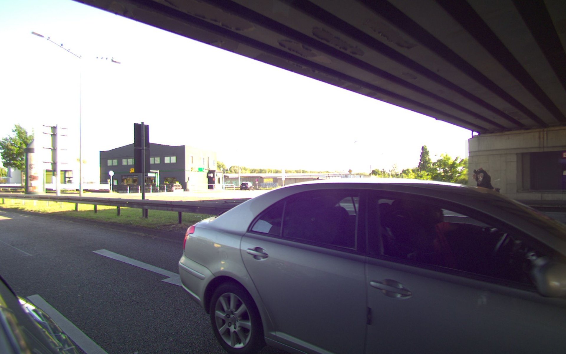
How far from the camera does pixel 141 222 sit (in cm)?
953

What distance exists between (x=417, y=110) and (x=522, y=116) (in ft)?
23.4

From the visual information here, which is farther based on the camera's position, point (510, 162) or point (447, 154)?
point (447, 154)

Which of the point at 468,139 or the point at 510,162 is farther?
the point at 468,139

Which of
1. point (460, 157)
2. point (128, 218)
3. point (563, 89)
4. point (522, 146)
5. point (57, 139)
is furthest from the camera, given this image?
point (460, 157)

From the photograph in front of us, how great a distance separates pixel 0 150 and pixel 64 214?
42.9 meters

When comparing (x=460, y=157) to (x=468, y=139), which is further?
(x=460, y=157)

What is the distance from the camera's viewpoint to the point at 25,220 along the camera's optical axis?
1251 cm

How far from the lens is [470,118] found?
1699 centimetres

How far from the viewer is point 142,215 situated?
12.4 meters

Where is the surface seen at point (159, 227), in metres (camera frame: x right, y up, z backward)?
(-3.51, -1.47, -8.66)

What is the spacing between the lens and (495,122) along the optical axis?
2055 centimetres

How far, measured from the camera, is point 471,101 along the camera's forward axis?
13.5 m

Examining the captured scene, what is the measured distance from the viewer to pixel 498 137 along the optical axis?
2046 centimetres

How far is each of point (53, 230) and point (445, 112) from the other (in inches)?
705

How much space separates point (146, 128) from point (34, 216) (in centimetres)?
793

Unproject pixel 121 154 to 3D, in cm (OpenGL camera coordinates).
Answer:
(-2750, 362, -5151)

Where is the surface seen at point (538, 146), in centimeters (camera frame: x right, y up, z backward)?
(1683, 184, -1908)

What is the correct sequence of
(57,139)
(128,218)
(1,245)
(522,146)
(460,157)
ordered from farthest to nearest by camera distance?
(460,157), (57,139), (522,146), (128,218), (1,245)

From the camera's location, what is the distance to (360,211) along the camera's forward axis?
10.9 feet

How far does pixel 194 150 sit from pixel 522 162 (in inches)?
1728

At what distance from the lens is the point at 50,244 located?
731cm

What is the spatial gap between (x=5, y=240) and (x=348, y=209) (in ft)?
30.8
